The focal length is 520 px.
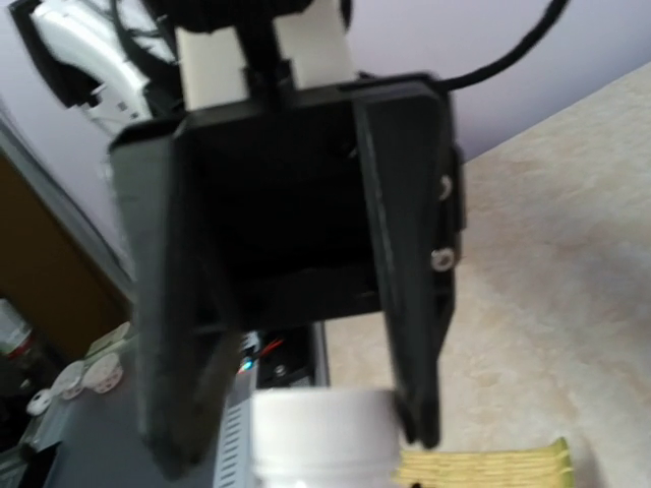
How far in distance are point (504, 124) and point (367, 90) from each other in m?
0.684

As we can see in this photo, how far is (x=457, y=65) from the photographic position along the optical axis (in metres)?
0.705

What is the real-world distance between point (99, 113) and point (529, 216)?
0.447 metres

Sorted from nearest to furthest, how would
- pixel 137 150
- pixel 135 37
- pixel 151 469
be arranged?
pixel 137 150, pixel 135 37, pixel 151 469

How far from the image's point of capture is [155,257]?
10.3 centimetres

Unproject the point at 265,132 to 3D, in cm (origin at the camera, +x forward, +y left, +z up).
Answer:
(13.0, 1.4, 2.8)

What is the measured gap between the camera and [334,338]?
0.560 meters

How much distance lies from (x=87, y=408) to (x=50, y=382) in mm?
191

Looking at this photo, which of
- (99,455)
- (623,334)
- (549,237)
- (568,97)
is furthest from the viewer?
(568,97)

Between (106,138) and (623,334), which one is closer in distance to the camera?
(623,334)

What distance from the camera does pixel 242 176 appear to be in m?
0.136

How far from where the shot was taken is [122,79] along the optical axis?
0.308 meters

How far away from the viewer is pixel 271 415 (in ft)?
0.254

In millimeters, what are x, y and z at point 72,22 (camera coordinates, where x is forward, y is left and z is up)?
(330, 175, 157)

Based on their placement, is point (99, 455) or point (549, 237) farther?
point (99, 455)

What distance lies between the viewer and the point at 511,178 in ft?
2.046

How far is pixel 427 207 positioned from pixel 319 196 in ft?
0.149

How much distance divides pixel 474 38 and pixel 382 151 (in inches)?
26.39

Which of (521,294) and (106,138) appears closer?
(521,294)

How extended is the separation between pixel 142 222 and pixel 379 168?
0.052 meters

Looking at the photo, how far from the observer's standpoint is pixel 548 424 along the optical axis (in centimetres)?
33.7

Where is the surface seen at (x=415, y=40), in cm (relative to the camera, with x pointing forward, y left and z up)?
(68.6, -13.2, 28.3)

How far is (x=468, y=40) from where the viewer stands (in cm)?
68.9
